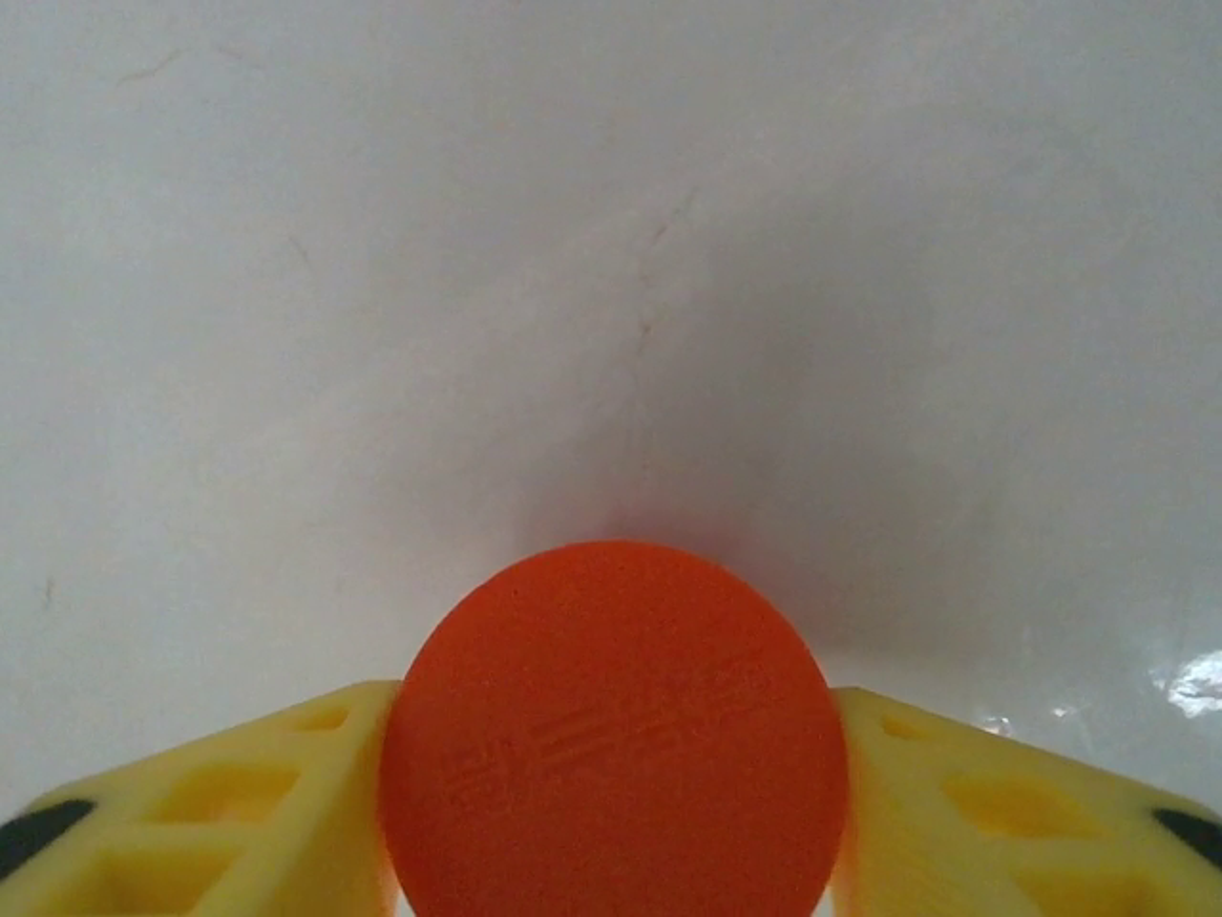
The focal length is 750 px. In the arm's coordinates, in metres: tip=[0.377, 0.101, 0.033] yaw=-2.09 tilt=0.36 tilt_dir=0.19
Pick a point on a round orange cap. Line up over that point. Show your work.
Round orange cap: pixel (611, 734)
Spot straight below the gripper: (618, 726)
Gap right in the image ≈ 0.002 m
Gap up in the image ≈ 0.007 m
Image right, in the arm's axes = (cos(yaw), sin(yaw)) = (cos(-2.09), sin(-2.09)) = (-0.496, -0.868)
Image up, in the arm's axes = (-sin(yaw), cos(yaw)) = (0.868, -0.496)
Move = gap right · image right + gap up · image up = 0.002 · (-0.496, -0.868) + 0.007 · (0.868, -0.496) = (0.005, -0.005) m
New position = tip + move = (0.377, 0.101) + (0.005, -0.005) = (0.382, 0.096) m
Length of the move = √(0.005² + (-0.005)²) = 0.007 m
Lined up to begin with (within 0.02 m)? 0.007 < 0.02, so yes
